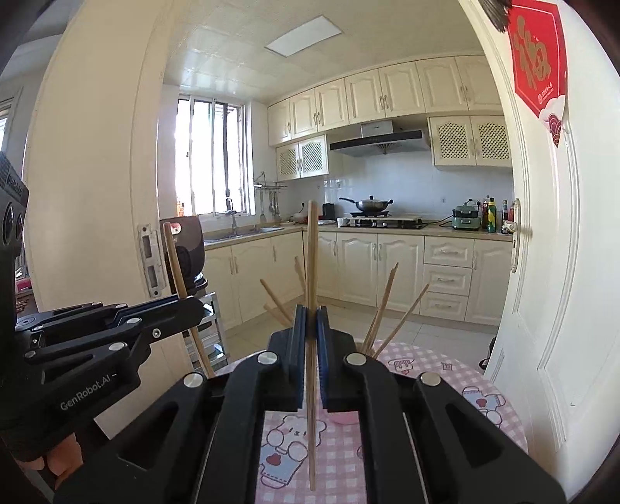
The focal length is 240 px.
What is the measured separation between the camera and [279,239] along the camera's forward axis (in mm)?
2123

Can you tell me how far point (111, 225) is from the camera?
0.304m

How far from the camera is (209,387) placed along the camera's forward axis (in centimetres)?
6.4

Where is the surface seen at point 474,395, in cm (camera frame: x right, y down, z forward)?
(27.1, 23.5, 26.9)

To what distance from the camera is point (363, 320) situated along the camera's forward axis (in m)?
1.951

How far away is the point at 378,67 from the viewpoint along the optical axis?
1.634m

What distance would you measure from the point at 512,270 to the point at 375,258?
4.439 feet

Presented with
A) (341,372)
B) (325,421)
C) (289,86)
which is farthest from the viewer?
(289,86)

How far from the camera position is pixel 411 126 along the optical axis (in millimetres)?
1847

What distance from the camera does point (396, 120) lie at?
70.05 inches

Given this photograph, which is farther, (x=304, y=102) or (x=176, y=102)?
(x=304, y=102)

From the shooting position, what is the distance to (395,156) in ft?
6.976

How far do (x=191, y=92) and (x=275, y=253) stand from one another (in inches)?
75.05

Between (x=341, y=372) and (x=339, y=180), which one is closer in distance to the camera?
(x=341, y=372)

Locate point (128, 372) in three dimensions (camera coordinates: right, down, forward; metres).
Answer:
(-0.068, 0.045, 0.062)

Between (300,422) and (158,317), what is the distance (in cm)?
29.4

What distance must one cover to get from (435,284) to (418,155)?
4.003ft

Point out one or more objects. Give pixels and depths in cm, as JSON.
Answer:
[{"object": "pink cup", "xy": [342, 418], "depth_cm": 28.0}]
